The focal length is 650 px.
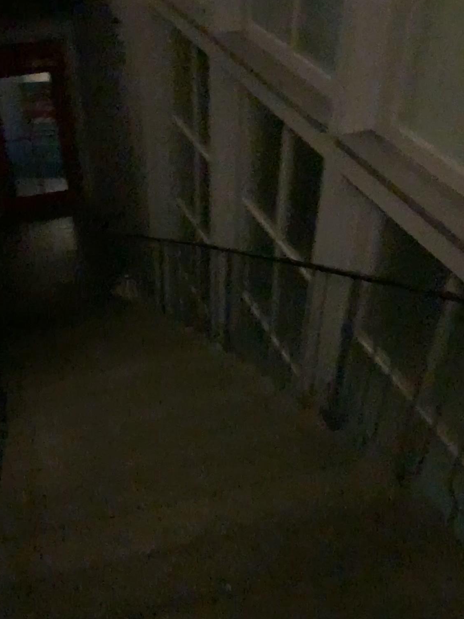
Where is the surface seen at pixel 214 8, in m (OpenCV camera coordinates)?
(-0.12, -1.99, 4.39)

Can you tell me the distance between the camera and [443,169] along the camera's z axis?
105 inches

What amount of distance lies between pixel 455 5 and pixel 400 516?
1.92m

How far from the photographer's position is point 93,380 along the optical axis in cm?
457

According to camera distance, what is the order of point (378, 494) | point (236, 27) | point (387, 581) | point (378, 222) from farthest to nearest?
point (236, 27)
point (378, 222)
point (378, 494)
point (387, 581)

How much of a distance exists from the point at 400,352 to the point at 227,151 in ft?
6.87

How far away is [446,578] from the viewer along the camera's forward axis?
193 cm

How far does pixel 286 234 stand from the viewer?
4360 mm

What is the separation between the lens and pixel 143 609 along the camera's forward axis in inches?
77.0

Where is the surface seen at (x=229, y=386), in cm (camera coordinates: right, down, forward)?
(-1, 48, 411)

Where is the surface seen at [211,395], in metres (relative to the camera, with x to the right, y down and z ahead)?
(-0.12, 0.52, 3.95)

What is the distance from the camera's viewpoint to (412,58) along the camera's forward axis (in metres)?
2.81

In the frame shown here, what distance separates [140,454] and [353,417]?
103 centimetres

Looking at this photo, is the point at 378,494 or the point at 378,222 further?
the point at 378,222

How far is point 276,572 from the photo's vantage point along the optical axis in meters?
2.04

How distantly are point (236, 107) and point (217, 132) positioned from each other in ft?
1.03

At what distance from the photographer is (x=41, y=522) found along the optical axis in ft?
8.24

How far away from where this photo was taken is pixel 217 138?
490cm

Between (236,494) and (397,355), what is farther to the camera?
(397,355)

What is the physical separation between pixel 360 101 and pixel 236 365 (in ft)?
7.01

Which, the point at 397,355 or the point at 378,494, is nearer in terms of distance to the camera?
the point at 378,494

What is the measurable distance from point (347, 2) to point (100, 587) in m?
2.49

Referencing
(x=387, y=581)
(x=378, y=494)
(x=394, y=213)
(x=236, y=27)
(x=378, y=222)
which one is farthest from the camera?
(x=236, y=27)
